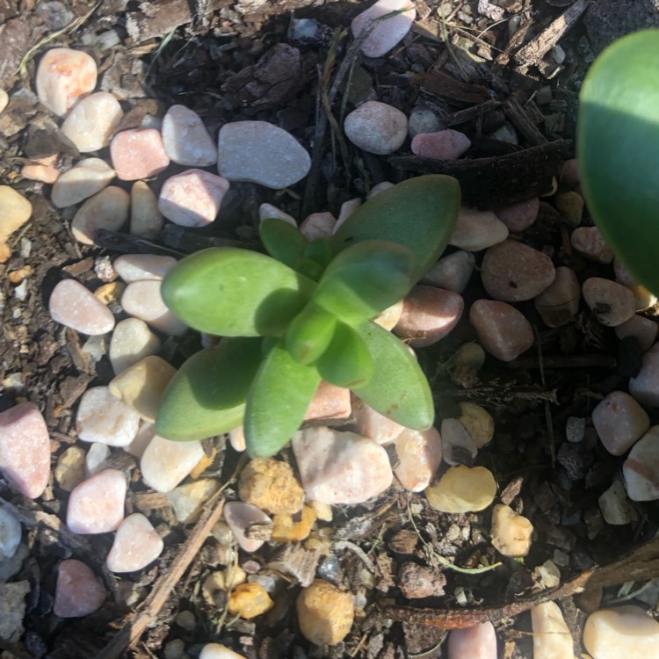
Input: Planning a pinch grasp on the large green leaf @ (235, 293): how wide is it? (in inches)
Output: Approx. 0.8 in
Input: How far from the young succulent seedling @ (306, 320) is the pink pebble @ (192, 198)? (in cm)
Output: Approx. 7.6 cm
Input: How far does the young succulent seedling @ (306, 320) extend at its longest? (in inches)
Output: Approx. 3.5 in
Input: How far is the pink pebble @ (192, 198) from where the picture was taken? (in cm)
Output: Approx. 29.6 cm
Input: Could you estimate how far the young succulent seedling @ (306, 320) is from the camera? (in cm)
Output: Approx. 23.8 cm
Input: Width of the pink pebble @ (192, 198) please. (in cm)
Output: Approx. 1.7 cm
